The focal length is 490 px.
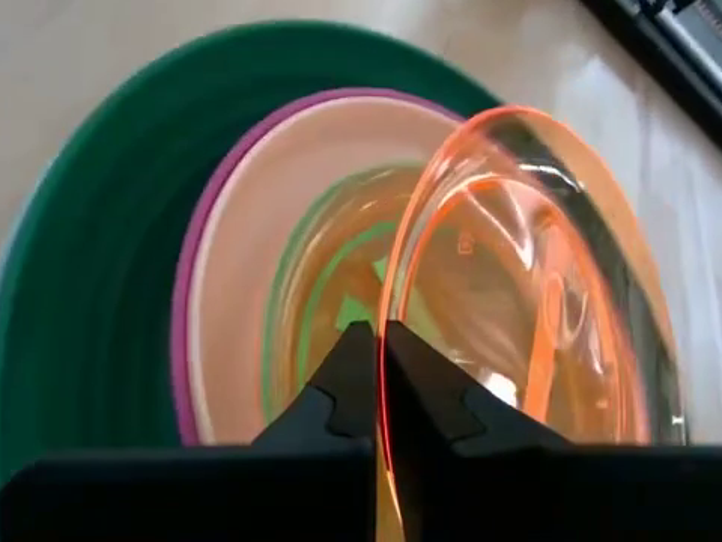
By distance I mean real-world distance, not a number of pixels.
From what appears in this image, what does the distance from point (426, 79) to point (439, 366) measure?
143 mm

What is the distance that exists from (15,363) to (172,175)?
6.1cm

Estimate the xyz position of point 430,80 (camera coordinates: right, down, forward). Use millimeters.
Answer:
(27, -74, 194)

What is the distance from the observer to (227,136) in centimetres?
14.4

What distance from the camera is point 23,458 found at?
88mm

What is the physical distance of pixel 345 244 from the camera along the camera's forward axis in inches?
5.95

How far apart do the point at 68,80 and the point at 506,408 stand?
6.38 inches

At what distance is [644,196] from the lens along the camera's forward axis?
372 millimetres

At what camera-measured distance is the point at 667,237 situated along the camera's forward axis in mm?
368

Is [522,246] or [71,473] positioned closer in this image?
[71,473]

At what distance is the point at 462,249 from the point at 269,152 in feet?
0.212

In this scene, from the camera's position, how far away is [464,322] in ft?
0.489

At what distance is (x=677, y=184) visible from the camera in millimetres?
415

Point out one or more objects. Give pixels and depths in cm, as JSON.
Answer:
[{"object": "small orange plate", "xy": [527, 315], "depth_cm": 16.2}]

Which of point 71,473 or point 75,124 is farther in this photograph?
point 75,124

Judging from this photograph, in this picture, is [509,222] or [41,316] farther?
[509,222]

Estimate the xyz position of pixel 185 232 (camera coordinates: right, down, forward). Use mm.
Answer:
(-47, -10, 130)

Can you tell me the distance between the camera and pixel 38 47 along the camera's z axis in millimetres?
149
